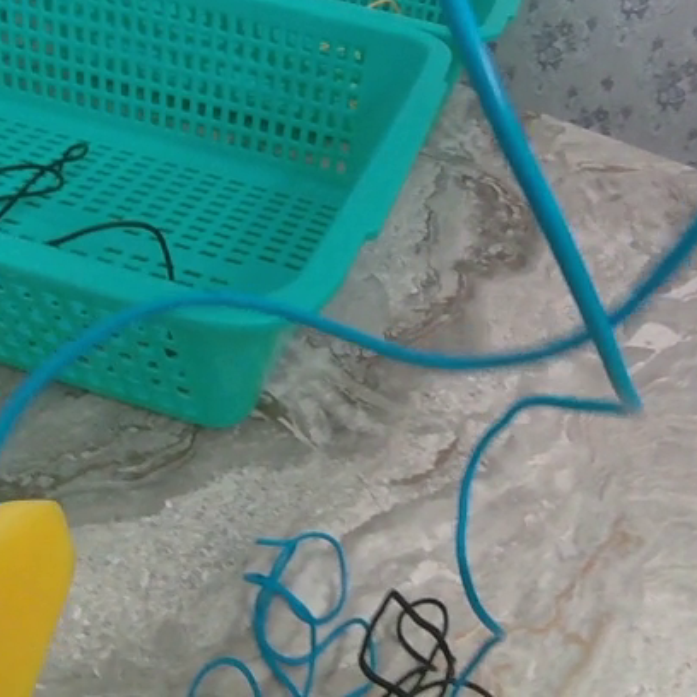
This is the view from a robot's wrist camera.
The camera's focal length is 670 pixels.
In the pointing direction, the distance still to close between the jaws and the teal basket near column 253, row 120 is 35.2 centimetres.
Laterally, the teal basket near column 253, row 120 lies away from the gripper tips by 9.2 centimetres to the left.
